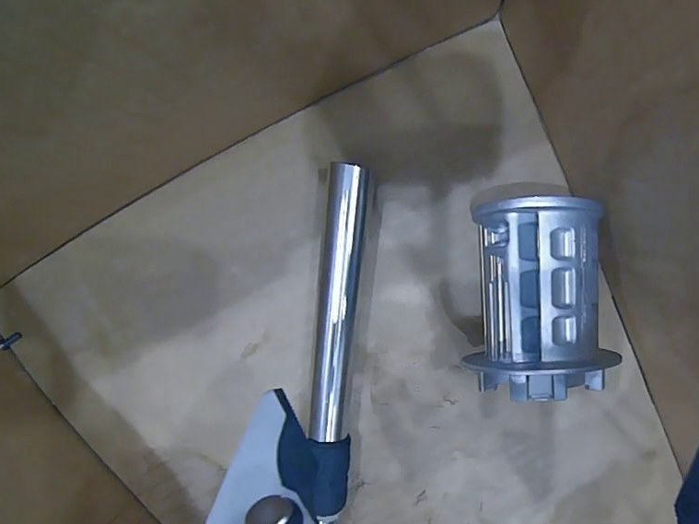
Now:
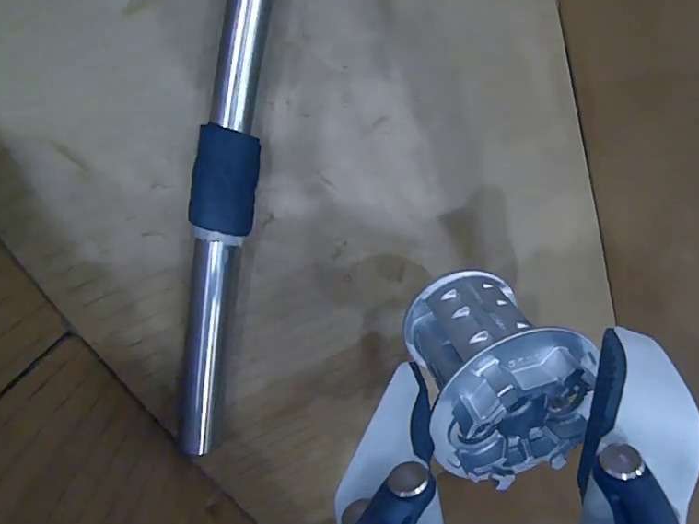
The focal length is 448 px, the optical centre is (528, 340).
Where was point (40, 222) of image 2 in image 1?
[188, 514]
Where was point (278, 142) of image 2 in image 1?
[364, 427]
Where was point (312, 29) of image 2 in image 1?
[386, 339]
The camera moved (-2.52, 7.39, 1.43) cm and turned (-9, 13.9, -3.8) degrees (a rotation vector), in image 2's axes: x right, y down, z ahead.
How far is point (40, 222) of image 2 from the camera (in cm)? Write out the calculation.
In image 1: (188, 514)
Lens distortion: too large to triangulate
Depth ~ 13.5 cm
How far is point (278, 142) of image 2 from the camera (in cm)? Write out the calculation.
In image 1: (364, 427)
Lens distortion: too large to triangulate
Depth ~ 15.6 cm
